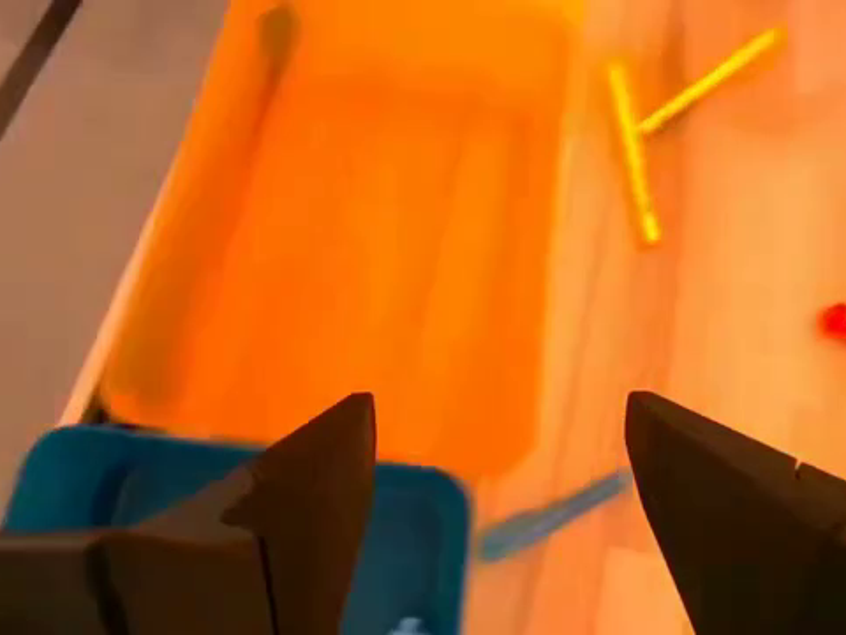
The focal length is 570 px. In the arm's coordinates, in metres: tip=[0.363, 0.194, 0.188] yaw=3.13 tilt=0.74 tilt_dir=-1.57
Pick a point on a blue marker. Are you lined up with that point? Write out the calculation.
Blue marker: pixel (517, 531)
Spot straight below the gripper: (483, 507)
Gap right in the image ~ 0.016 m
Gap up in the image ~ -0.012 m
Image right, in the arm's axes = (cos(yaw), sin(yaw)) = (cos(3.13), sin(3.13)) = (-1.000, 0.012)
Image up, in the arm's axes = (-sin(yaw), cos(yaw)) = (-0.012, -1.000)
Move = gap right * image right + gap up * image up = 0.016 * (-1.000, 0.012) + (-0.012) * (-0.012, -1.000) = (-0.016, 0.012) m
New position = tip + move = (0.363, 0.194) + (-0.016, 0.012) = (0.347, 0.206) m
Distance to move = sqrt((-0.016)**2 + 0.012**2) = 0.02000 m
Lined up (within 0.02 m)? 0.02000 >= 0.02, so no
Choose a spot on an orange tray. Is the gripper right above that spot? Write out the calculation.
Orange tray: pixel (346, 265)
Spot straight below the gripper: (483, 507)
Gap right in the image ~ -0.077 m
Gap up in the image ~ 0.133 m
Image right, in the arm's axes = (cos(yaw), sin(yaw)) = (cos(3.13), sin(3.13)) = (-1.000, 0.012)
Image up, in the arm's axes = (-sin(yaw), cos(yaw)) = (-0.012, -1.000)
Move = gap right * image right + gap up * image up = -0.077 * (-1.000, 0.012) + 0.133 * (-0.012, -1.000) = (0.075, -0.134) m
New position = tip + move = (0.363, 0.194) + (0.075, -0.134) = (0.438, 0.060) m
Distance to move = sqrt(0.075**2 + (-0.134)**2) = 0.154 m
Lined up (within 0.02 m)? 0.154 >= 0.02, so no
